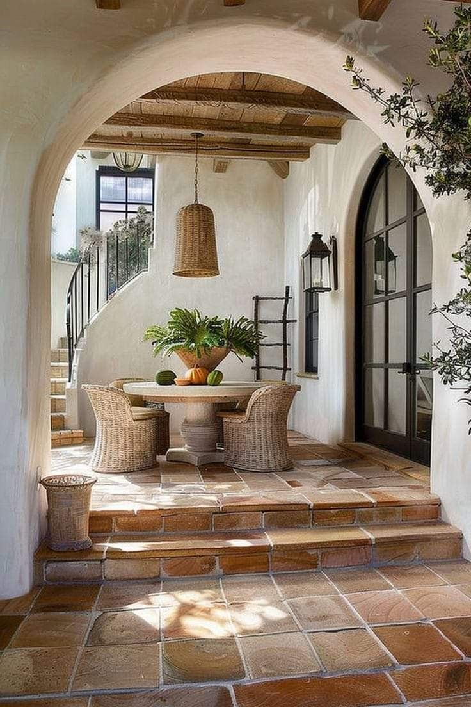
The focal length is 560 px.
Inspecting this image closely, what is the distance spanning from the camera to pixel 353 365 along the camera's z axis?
5031 millimetres

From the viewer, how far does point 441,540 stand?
307cm

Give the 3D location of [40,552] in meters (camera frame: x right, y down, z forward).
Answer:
(-0.98, 1.00, 2.80)

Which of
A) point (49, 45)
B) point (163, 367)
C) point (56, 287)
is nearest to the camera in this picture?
point (49, 45)

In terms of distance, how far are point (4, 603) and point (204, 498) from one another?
1177 mm

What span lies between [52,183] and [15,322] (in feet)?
2.73

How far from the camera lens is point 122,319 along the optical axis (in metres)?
6.52

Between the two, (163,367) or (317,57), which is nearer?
(317,57)

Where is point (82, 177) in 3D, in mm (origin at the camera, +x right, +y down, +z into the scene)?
(-2599, -2979, 9430)

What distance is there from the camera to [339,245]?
5.11 metres

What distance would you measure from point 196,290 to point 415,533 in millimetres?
4340

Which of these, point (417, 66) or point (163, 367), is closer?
point (417, 66)

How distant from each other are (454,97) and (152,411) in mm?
3155

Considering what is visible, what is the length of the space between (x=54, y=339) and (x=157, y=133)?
3736mm

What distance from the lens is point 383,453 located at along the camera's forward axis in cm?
450

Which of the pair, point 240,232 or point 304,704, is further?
point 240,232

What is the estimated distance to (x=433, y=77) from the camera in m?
2.98

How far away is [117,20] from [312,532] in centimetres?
283

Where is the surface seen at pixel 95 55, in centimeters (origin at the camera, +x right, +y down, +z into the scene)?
(-69, -146, 272)

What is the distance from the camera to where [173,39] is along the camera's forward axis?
9.09 ft

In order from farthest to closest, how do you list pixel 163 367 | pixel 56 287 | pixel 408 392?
pixel 56 287
pixel 163 367
pixel 408 392

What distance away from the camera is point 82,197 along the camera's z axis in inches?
371

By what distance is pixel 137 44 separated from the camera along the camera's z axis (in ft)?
9.00
